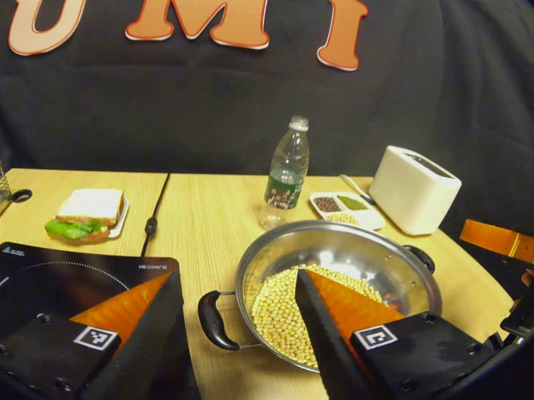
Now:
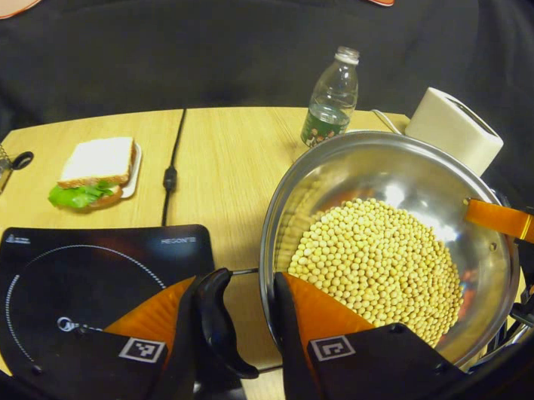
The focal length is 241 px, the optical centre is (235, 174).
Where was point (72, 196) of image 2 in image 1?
[67, 229]
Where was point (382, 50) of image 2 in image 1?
[346, 118]
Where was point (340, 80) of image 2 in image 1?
[293, 146]
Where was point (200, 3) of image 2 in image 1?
[188, 79]
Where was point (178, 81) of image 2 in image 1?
[165, 148]
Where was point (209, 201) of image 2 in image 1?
[183, 248]
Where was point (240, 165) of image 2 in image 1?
[211, 220]
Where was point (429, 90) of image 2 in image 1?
[388, 149]
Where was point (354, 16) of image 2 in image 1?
[320, 84]
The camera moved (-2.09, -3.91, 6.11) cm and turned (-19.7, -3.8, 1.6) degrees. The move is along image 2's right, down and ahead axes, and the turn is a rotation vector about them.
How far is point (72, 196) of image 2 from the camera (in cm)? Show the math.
In image 1: (67, 229)
Lens distortion: too large to triangulate
Depth by eye ≈ 26.0 cm
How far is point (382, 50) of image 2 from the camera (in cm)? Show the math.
In image 1: (346, 118)
Lens distortion: too large to triangulate
Depth by eye ≈ 47.2 cm
